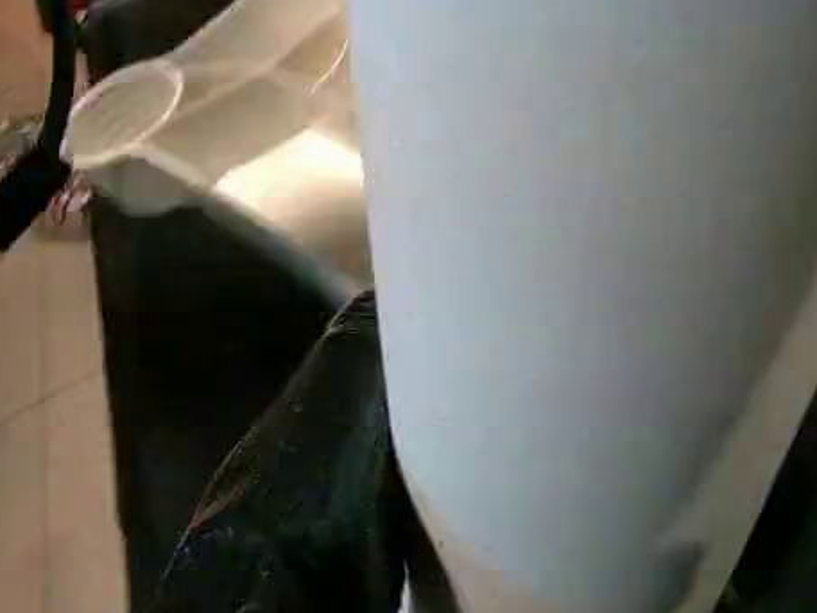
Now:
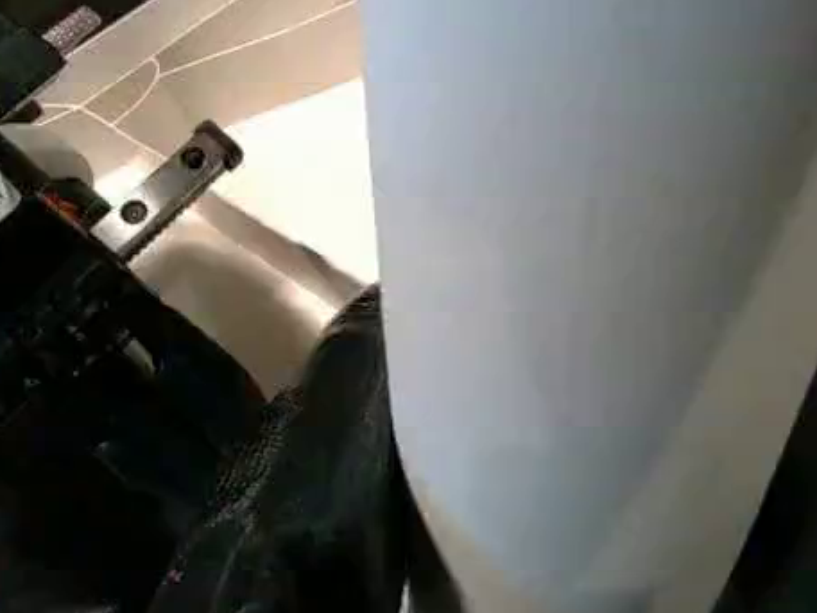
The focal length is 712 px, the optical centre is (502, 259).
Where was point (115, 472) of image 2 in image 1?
hidden
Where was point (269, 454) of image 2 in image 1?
on the gripper
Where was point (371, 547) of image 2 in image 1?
on the gripper
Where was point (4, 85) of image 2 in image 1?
moved
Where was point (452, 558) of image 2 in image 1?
on the gripper
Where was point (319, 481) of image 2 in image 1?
on the gripper
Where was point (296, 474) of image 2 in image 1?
on the gripper
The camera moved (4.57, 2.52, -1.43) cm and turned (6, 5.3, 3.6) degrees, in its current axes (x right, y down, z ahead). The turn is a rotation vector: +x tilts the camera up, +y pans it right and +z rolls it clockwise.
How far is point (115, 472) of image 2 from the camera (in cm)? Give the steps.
Match in image 1: hidden, so can't triangulate
Depth ~ 17.9 cm
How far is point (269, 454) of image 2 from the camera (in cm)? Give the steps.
Match in image 1: it moves with the camera, so can't triangulate
Depth ~ 6.6 cm
